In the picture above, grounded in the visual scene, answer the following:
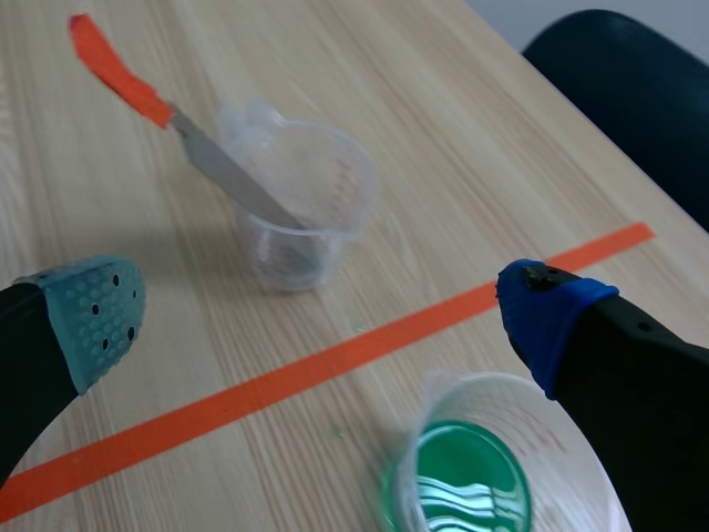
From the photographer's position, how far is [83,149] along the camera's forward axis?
1.123 ft

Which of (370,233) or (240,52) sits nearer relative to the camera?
(370,233)

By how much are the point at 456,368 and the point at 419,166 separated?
0.636ft

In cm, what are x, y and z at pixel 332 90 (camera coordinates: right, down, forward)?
(-2.9, -17.8, 44.3)

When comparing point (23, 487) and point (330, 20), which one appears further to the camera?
point (330, 20)

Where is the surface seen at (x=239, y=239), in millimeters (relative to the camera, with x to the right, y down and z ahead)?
(-88, -17, 314)

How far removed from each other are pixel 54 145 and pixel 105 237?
4.09 inches

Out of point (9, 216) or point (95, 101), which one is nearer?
point (9, 216)

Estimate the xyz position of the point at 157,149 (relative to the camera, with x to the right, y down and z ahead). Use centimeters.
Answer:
(-16.8, -9.5, 35.6)

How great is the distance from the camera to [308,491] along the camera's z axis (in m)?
0.240

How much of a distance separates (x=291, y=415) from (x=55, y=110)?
1.059 feet

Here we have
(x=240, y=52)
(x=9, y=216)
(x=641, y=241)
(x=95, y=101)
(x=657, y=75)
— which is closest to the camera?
(x=9, y=216)

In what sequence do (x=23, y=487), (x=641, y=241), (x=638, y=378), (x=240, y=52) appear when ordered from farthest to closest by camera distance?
(x=240, y=52), (x=641, y=241), (x=23, y=487), (x=638, y=378)

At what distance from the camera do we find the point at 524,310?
10.3cm

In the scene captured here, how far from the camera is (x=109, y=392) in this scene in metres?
0.249

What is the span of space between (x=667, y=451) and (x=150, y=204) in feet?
1.111

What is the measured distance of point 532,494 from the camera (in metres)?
0.233

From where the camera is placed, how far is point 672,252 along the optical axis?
1.326 feet

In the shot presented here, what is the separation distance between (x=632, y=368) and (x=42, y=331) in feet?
0.350

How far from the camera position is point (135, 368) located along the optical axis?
259 millimetres

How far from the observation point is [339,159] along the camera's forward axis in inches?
11.46

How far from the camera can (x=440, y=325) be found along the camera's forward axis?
0.315 metres

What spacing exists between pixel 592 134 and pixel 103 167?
49.1cm
